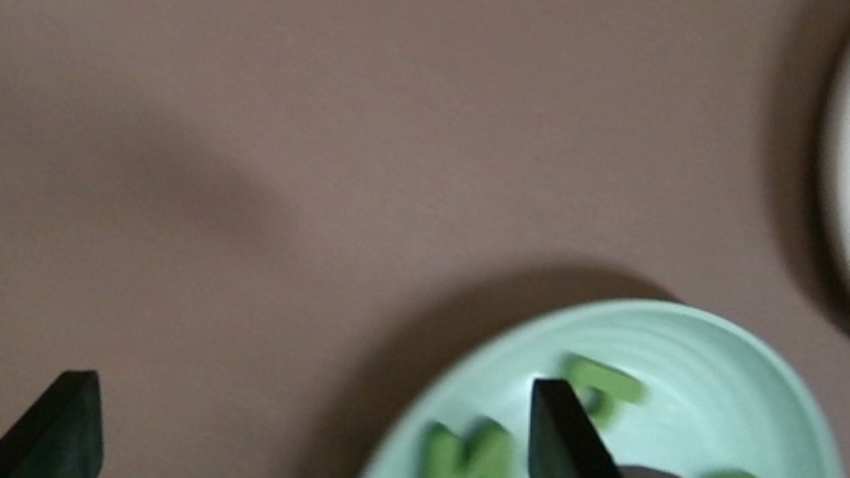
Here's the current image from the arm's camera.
1. Estimate the gripper-frame move that brings the fingertips to the small green letter at (459, 467). Give it in inches. Just the number. Count right and up and forward as positive.
[+1.7, -2.5, +3.4]
